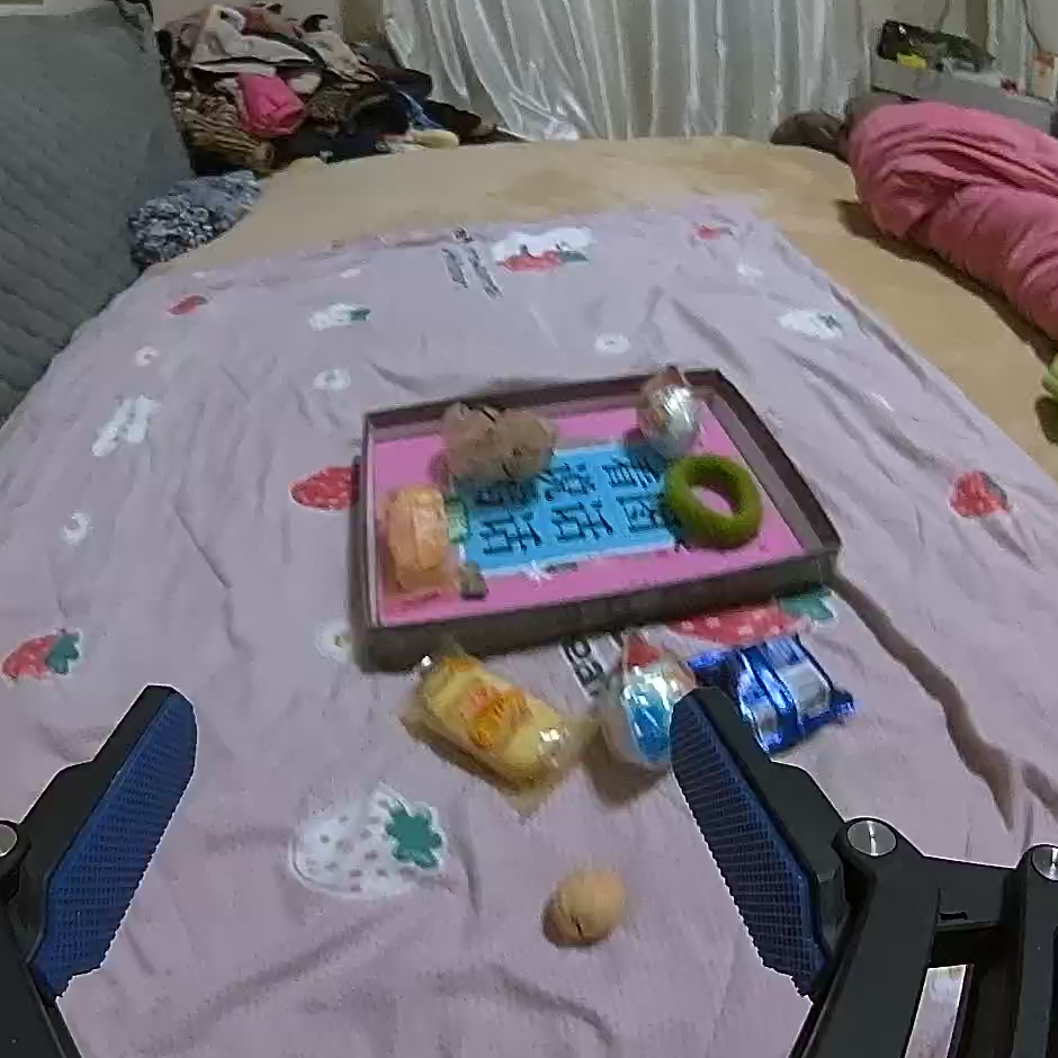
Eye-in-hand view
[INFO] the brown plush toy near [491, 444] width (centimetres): 5
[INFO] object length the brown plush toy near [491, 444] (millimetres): 79
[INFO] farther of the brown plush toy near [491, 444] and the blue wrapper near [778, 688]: brown plush toy
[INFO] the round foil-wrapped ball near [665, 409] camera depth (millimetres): 497
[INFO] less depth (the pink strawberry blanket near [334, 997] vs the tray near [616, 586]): pink strawberry blanket
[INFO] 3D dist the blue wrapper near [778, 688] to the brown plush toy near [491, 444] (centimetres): 26
